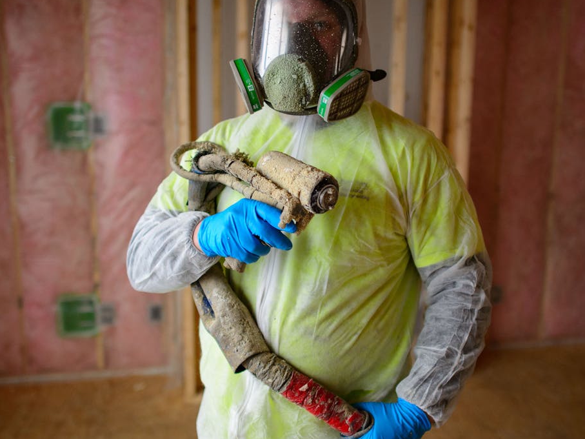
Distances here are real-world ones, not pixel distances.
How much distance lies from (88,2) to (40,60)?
0.37 meters

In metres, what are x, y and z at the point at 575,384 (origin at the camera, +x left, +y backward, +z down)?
(-1.57, -3.13, 0.91)

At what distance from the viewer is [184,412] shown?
2.81 m

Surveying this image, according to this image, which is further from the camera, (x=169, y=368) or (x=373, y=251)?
(x=169, y=368)

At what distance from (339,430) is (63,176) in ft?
7.46

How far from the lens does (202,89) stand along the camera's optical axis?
8.93 feet

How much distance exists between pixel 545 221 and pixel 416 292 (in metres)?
2.51

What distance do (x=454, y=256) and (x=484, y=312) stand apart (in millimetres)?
146

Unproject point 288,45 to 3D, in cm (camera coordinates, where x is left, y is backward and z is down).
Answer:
(1, -113, -35)

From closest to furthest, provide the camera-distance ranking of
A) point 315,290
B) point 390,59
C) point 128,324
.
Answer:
point 315,290 < point 390,59 < point 128,324

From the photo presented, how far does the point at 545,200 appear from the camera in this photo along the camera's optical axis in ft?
11.3

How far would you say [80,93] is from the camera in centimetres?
286

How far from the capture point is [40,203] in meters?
2.94

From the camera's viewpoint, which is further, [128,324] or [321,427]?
[128,324]

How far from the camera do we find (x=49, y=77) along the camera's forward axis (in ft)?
9.29

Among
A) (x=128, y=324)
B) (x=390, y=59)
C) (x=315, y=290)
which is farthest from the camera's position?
(x=128, y=324)

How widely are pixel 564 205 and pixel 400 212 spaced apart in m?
2.71

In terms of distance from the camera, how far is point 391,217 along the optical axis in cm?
117

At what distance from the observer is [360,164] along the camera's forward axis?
1.18 m

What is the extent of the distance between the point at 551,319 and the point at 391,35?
84.3 inches

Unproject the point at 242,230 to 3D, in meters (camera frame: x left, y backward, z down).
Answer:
(0.09, -1.08, 0.02)

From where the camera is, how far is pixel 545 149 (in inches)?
133

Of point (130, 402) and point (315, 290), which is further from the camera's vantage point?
point (130, 402)
